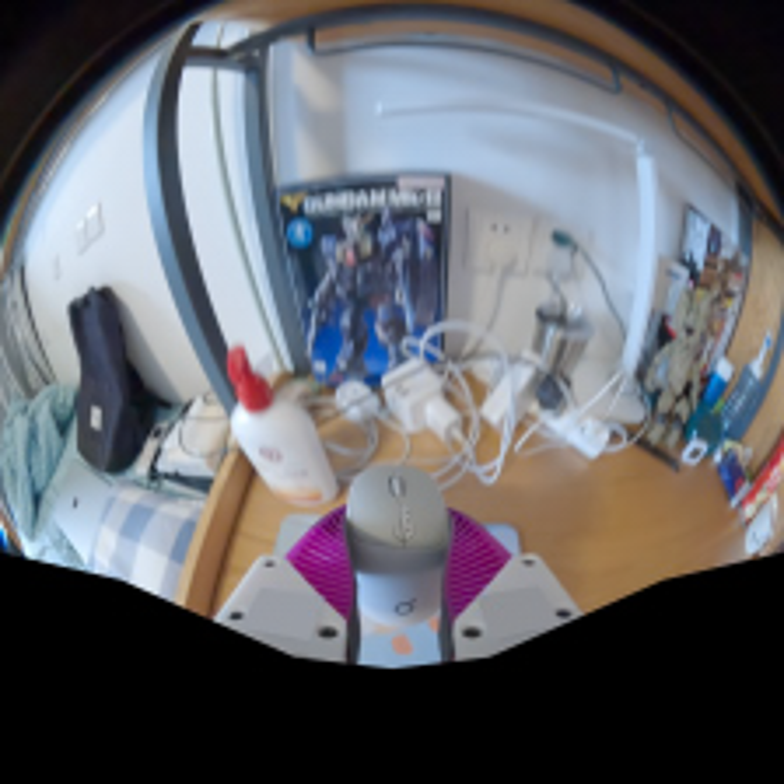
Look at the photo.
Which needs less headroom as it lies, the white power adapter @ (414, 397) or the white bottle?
Of the white power adapter @ (414, 397) and the white bottle, the white power adapter is less tall.
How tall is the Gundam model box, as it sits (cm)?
As it sits, the Gundam model box is 29 cm tall.
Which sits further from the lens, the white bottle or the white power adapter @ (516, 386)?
Looking at the white power adapter @ (516, 386) and the white bottle, the one further back is the white power adapter.
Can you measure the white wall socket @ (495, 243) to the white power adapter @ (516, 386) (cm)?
Straight-line distance, the white wall socket @ (495, 243) to the white power adapter @ (516, 386): 19 cm.
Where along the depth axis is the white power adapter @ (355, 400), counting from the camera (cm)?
The white power adapter @ (355, 400) sits 42 cm from the camera.
